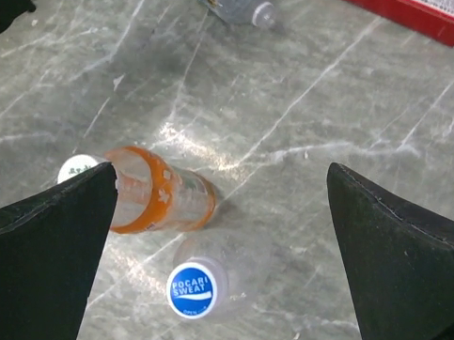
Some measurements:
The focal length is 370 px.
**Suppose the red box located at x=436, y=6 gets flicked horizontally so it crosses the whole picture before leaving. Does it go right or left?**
left

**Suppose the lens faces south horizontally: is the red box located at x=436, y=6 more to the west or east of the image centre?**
west

